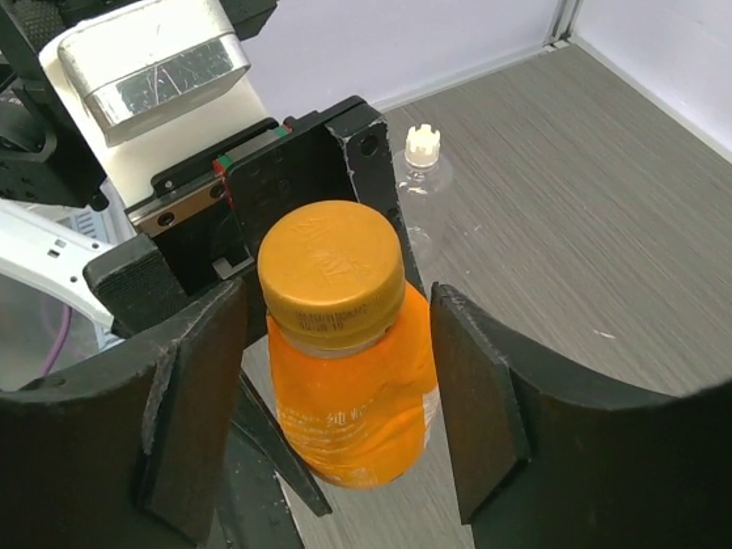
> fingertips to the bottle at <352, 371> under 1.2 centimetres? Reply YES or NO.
NO
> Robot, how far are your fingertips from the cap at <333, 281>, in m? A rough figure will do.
0.03 metres
